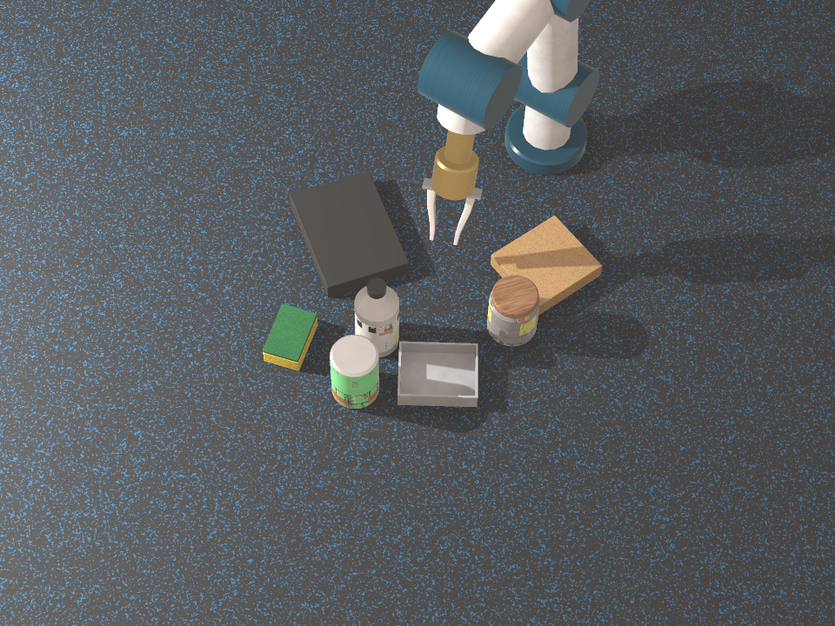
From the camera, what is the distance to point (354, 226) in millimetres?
2805

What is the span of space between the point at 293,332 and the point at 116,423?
0.307m

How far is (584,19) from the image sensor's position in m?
3.082

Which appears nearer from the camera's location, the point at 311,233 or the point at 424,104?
the point at 311,233

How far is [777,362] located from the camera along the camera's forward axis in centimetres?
272.0

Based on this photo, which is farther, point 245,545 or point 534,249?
point 534,249

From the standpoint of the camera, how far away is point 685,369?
106.73 inches

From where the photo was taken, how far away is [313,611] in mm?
2493

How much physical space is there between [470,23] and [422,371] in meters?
0.723

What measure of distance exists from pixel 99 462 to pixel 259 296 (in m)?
0.378

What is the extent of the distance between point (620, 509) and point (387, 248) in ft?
1.877

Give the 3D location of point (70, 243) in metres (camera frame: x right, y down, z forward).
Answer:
(-0.571, -0.115, 2.818)

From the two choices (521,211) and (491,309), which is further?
(521,211)

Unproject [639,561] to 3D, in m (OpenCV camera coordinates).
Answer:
(0.329, 0.368, 2.541)

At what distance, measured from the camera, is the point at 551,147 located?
2882 mm

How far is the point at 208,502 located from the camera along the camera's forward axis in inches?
101.58

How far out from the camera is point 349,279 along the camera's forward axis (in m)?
2.752
